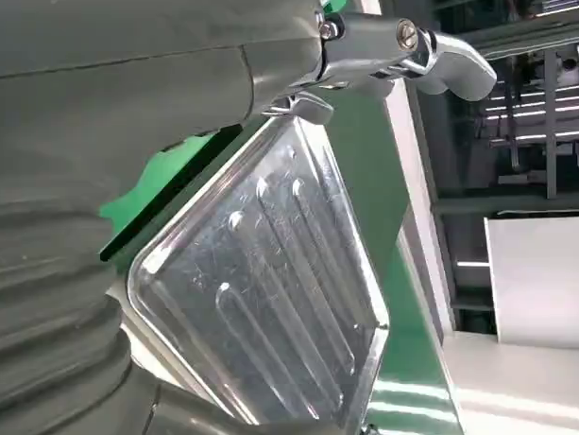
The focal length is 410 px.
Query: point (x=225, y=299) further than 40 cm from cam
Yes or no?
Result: no
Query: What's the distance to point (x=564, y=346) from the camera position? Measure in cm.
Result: 234.0
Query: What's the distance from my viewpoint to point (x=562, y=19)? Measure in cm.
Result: 177.9
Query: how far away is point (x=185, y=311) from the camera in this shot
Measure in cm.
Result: 22.0
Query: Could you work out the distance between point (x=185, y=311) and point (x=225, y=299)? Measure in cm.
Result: 3.2
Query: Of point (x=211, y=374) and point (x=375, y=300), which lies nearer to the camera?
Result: point (x=211, y=374)
